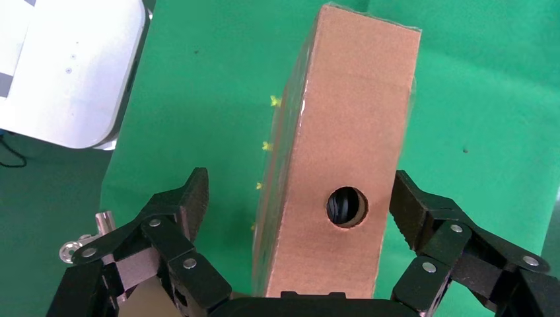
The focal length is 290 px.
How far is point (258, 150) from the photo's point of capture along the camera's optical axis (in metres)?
0.35

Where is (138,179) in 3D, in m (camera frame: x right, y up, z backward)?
(-0.177, -0.022, -0.353)

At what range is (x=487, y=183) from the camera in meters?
0.36

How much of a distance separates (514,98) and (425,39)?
0.14 metres

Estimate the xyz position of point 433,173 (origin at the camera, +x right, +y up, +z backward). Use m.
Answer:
(0.192, -0.015, -0.362)

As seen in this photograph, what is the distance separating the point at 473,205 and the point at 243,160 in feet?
0.97

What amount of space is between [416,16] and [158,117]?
34.9 centimetres

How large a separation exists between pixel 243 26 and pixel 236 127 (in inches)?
5.00

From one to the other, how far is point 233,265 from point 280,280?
25.0cm

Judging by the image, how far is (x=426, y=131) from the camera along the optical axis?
0.36m

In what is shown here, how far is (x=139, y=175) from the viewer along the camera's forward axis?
353 millimetres

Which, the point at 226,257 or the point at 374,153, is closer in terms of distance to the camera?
the point at 374,153

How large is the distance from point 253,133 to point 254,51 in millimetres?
102

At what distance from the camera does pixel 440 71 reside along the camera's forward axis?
0.36 metres

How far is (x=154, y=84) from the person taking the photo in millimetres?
356

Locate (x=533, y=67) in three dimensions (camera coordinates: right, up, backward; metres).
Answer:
(0.320, 0.120, -0.363)

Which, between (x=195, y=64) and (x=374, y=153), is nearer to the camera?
(x=374, y=153)

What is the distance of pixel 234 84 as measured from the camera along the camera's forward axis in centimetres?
35.6

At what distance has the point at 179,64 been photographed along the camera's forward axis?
35.6 centimetres

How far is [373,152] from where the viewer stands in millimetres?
127
